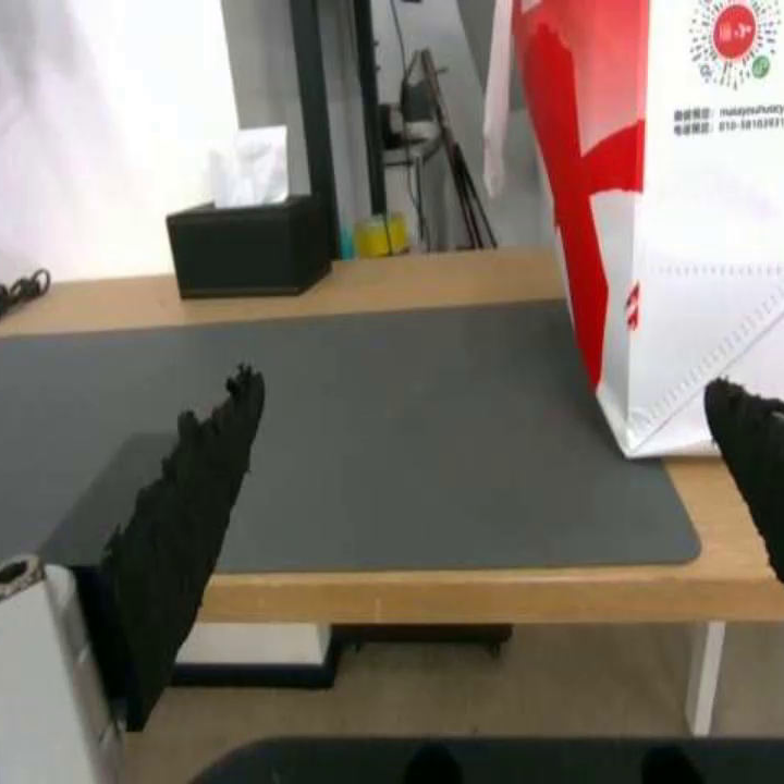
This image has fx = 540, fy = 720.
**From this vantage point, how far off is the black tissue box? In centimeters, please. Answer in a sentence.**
The depth is 75.4 cm.

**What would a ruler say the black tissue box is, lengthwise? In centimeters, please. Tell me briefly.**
Somewhere around 22.8 cm.

